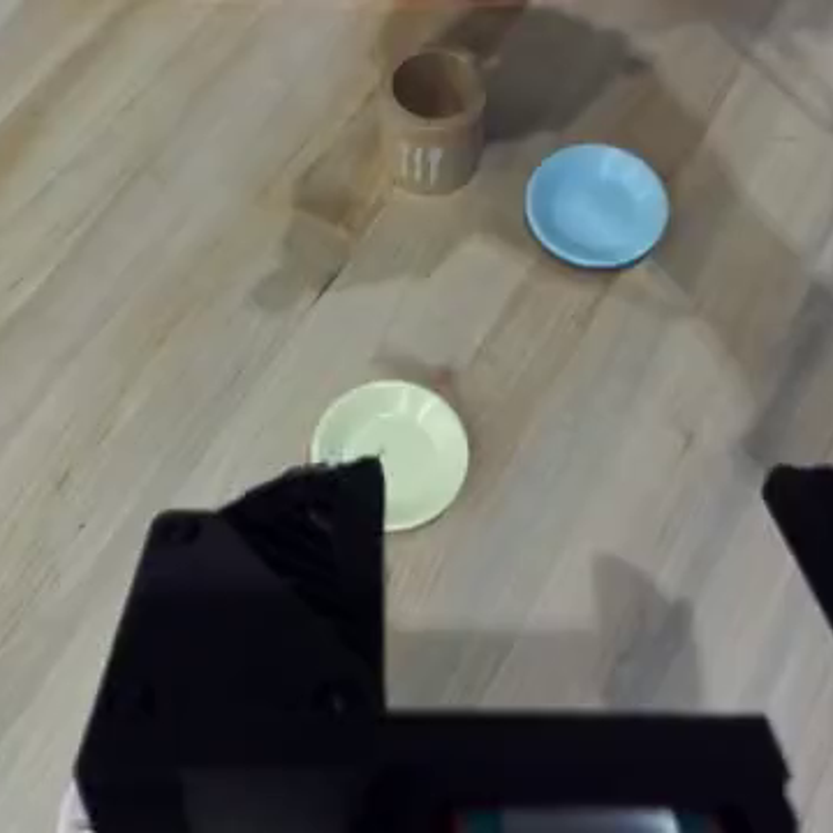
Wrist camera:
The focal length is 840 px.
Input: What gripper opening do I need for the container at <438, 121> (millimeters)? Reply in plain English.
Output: The estimated width of the container at <438, 121> is 50 millimeters.
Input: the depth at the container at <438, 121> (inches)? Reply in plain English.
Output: The depth of the container at <438, 121> is 17.2 inches.
